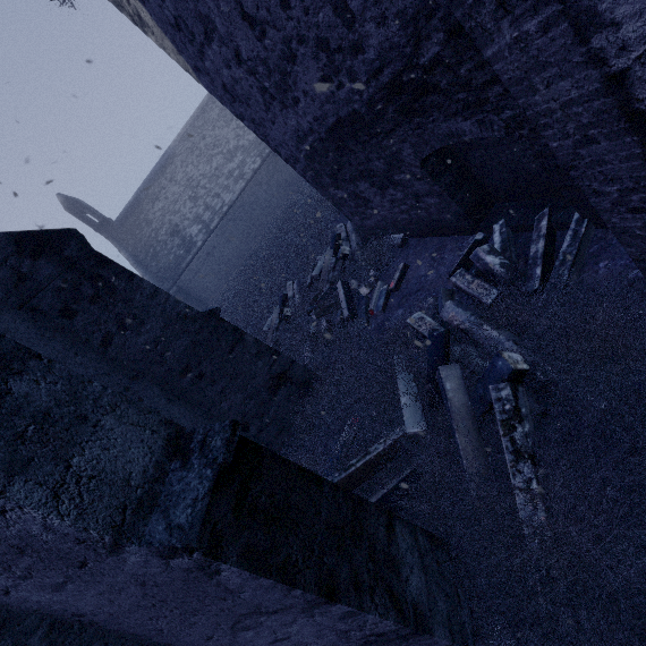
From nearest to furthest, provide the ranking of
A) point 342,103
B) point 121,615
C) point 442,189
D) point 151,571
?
point 151,571 < point 121,615 < point 342,103 < point 442,189

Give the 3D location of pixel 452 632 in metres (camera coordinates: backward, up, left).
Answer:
(-2.12, -1.80, -0.75)

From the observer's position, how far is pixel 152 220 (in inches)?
1064

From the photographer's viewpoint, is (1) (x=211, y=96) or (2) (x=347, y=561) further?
(1) (x=211, y=96)

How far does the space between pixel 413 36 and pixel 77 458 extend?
145 inches

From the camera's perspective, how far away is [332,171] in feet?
20.4

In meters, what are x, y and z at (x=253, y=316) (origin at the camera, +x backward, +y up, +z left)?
(-11.58, 0.20, 2.25)

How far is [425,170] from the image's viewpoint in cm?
456

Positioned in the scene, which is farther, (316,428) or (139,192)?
(139,192)

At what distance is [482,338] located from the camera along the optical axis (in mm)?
3359

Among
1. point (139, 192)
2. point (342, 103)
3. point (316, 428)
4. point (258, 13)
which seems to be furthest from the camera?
point (139, 192)

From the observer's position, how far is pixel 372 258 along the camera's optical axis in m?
6.76

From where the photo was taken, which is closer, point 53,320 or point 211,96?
point 53,320

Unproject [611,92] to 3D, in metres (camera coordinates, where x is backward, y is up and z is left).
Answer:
(-1.62, 1.00, -1.25)

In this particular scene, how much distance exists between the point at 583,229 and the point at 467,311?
1310 mm

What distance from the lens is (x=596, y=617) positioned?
1.76 meters

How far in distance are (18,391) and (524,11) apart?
2.69m

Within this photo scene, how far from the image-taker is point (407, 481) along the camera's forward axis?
3.19 metres

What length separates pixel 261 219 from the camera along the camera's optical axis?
25765 mm

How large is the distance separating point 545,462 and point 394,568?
1.22 meters

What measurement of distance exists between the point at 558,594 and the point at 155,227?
2956cm

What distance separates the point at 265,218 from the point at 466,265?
75.5ft

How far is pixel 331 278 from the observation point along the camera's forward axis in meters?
7.41
